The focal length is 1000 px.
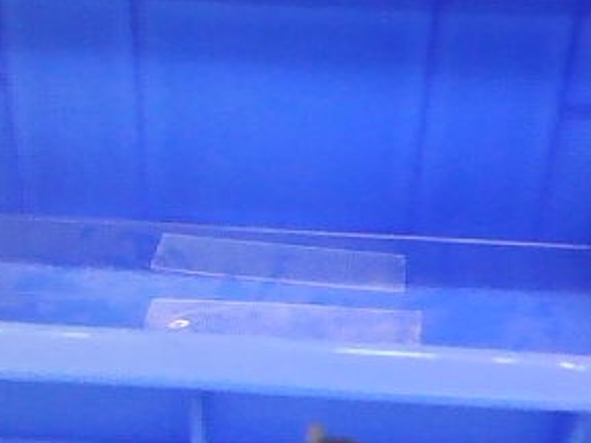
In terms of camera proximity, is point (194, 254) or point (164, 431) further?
point (194, 254)

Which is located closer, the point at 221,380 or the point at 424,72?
the point at 221,380

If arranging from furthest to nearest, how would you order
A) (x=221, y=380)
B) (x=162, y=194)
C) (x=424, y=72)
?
(x=162, y=194)
(x=424, y=72)
(x=221, y=380)

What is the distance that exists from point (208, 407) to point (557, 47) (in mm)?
333

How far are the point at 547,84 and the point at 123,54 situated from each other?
200 mm

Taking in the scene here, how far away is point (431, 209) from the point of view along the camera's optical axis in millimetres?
512

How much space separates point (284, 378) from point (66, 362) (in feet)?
0.127

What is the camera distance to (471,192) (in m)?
0.506

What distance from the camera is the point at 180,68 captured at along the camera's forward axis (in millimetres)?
478

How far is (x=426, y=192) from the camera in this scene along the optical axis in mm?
507

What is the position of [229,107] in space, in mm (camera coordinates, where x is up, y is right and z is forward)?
(55, -32, 487)

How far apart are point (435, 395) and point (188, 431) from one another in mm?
48

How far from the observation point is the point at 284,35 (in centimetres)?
46.8

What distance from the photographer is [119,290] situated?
47.3 cm

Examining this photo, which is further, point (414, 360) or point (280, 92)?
point (280, 92)

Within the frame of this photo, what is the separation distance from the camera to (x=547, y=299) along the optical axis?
482mm

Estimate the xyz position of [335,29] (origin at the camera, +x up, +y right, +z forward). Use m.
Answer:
(0.088, 0.018, 0.466)

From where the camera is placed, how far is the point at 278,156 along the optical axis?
1.638 ft

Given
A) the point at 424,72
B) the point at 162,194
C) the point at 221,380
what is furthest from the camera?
the point at 162,194

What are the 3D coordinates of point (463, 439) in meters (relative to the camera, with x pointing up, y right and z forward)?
(-0.041, 0.032, 0.189)

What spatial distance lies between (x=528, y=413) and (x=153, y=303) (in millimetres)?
303

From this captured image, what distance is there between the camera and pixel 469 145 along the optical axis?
0.493 m
